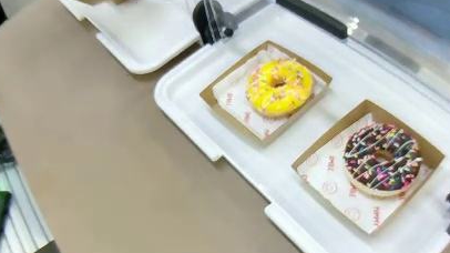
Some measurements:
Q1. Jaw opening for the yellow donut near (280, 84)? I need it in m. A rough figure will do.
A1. about 0.09 meters

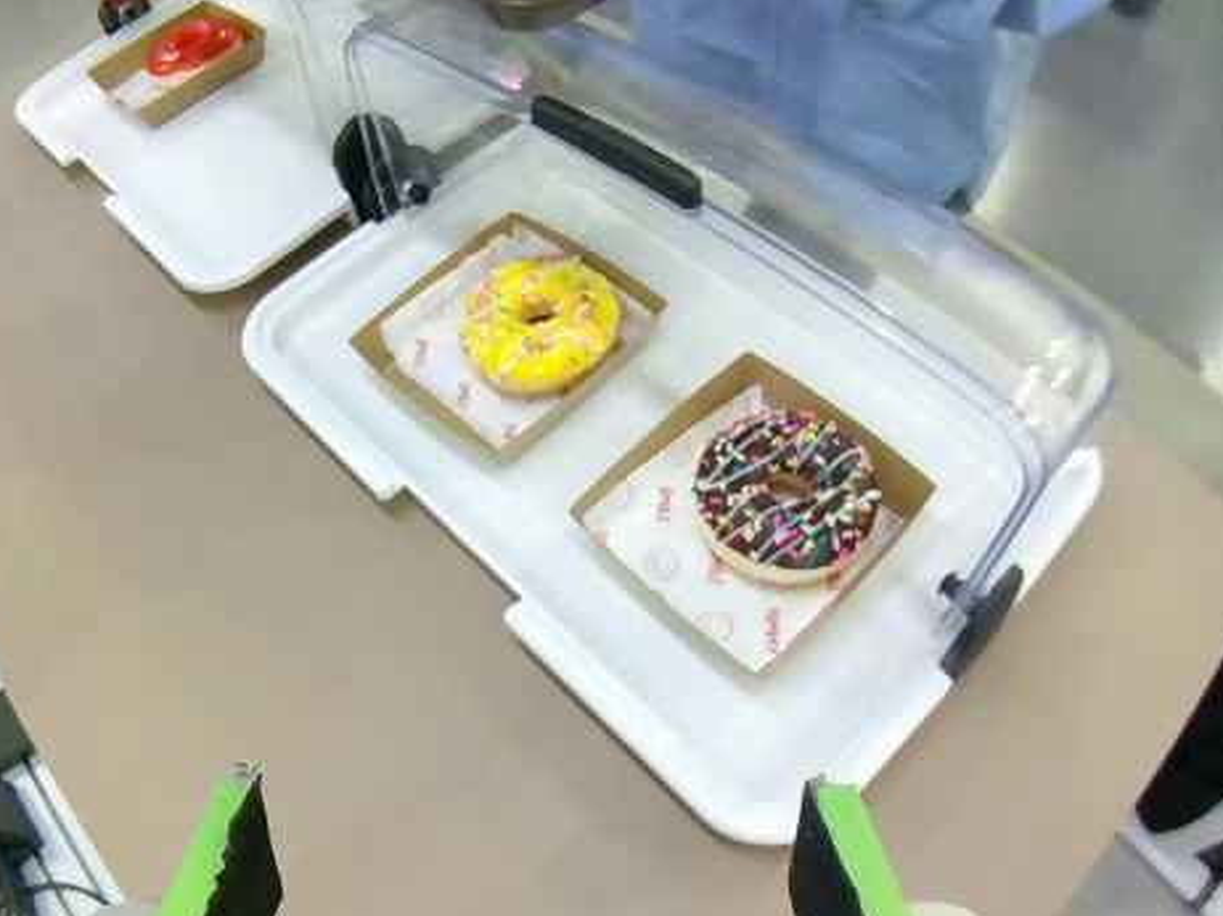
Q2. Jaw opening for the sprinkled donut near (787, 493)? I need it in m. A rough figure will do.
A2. about 0.09 meters

